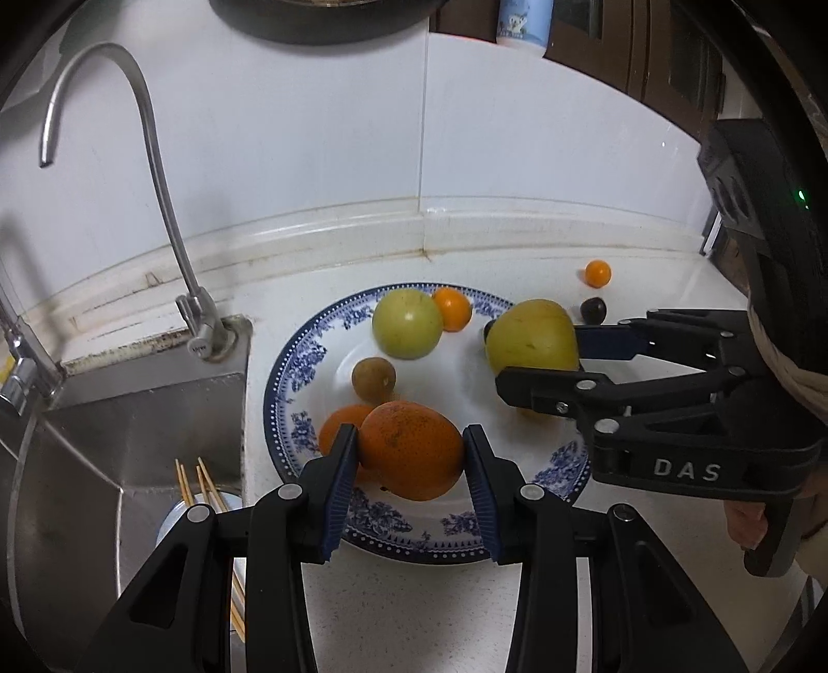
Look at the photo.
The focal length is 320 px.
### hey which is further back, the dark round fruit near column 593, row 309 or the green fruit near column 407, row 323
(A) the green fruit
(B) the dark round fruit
(B) the dark round fruit

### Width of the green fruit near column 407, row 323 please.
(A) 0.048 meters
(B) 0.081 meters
(A) 0.048 meters

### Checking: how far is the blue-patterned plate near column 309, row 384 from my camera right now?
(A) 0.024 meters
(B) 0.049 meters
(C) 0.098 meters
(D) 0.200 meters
(D) 0.200 meters

